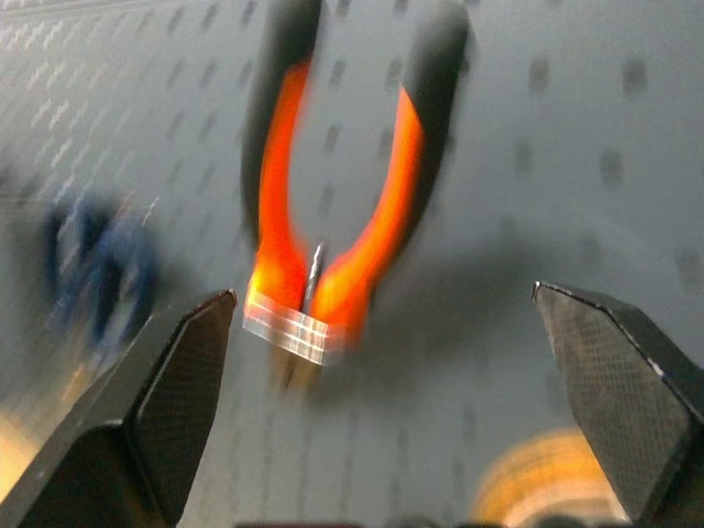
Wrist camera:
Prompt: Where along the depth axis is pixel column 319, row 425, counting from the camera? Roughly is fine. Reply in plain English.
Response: 20 centimeters, roughly.

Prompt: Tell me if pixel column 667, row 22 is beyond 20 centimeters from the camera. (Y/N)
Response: N

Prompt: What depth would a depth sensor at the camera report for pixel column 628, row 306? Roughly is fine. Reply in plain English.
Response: Maybe 8 centimeters.

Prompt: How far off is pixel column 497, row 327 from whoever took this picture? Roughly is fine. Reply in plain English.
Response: Its depth is about 15 centimeters.

